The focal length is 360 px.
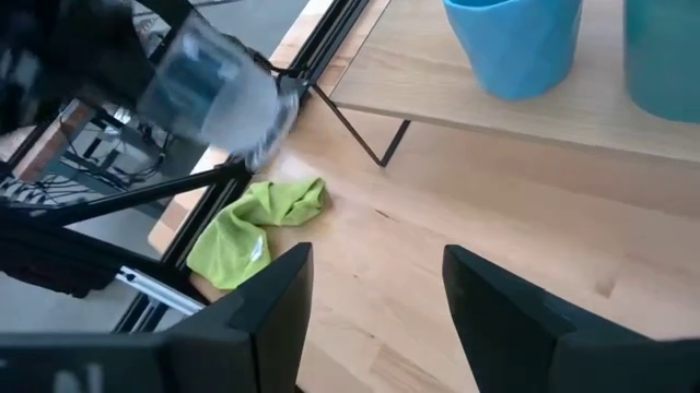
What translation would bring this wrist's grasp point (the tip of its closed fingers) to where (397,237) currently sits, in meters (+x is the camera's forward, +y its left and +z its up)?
(0.339, -0.049, -0.035)

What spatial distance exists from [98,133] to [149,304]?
3.06 meters

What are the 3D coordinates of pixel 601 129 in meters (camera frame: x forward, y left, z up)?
(0.242, -0.172, 0.045)

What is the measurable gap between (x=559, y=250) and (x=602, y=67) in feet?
0.57

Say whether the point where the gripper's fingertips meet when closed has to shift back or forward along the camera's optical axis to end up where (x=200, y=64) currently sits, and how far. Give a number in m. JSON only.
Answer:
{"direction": "forward", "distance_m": 0.120}

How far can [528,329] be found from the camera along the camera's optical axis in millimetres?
65

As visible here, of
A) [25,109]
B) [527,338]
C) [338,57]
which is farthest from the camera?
[338,57]

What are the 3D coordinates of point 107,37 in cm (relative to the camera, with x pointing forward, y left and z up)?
(22.4, 15.4, 10.0)

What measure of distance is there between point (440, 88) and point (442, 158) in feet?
0.51

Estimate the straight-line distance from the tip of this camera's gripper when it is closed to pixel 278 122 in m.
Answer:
0.17

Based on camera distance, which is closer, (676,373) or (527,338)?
(676,373)

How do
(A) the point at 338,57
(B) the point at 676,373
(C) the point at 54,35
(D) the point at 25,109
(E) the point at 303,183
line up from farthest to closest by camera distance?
(A) the point at 338,57 > (E) the point at 303,183 > (D) the point at 25,109 > (C) the point at 54,35 > (B) the point at 676,373

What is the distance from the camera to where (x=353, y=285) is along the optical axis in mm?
447

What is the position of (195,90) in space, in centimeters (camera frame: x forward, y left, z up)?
(23.1, 10.1, 6.9)

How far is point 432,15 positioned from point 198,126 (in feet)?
0.92

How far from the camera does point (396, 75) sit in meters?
0.37

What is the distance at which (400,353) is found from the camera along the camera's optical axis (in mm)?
381

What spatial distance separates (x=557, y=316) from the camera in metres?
0.06

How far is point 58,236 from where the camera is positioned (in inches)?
17.83

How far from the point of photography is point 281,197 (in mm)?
544

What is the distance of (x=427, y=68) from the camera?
350mm

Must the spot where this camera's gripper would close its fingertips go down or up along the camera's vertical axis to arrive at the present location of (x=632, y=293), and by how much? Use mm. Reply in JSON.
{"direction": "down", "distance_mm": 67}

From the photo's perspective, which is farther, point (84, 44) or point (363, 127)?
point (363, 127)

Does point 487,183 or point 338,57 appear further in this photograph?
point 338,57

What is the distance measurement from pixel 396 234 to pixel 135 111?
12.32 inches

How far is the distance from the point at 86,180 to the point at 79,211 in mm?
1424

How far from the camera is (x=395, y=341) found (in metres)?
0.39
